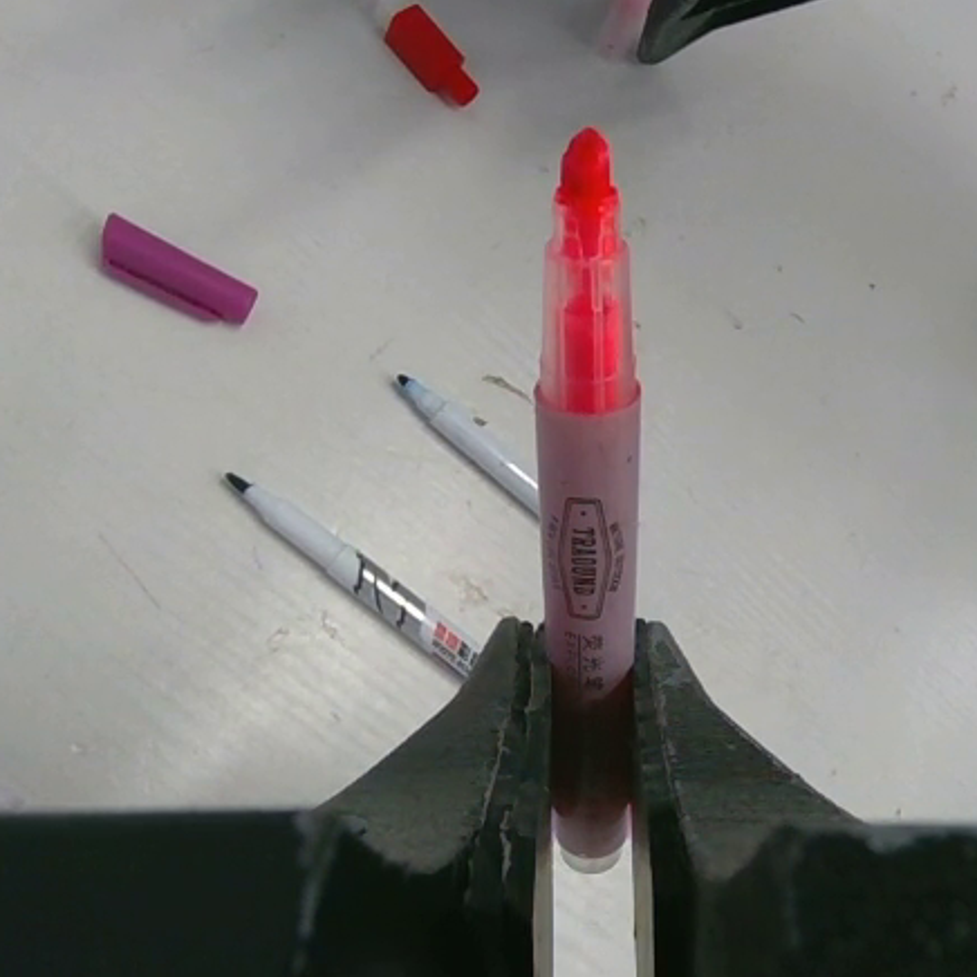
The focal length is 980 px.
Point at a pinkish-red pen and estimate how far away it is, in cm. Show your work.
Pixel: (585, 379)
Edges: (541, 499), (637, 499)
Size in the image = 637 - 541 = 96 px
Actual size: about 1.0 cm
Distance from the camera = focal length * actual size / size in the image = 980 * 1.0 / 96 = 10.2 cm
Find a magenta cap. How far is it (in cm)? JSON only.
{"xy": [144, 258], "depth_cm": 25.9}
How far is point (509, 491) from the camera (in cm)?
29.7
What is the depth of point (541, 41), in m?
0.353
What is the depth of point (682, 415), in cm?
33.5
